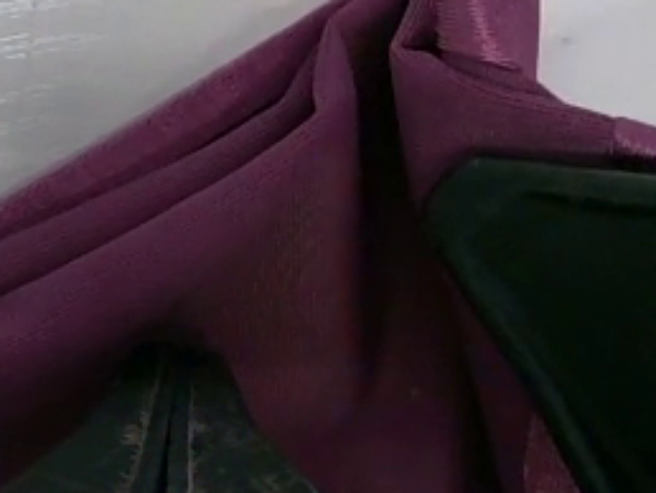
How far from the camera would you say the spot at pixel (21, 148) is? It's 12.4 centimetres away.
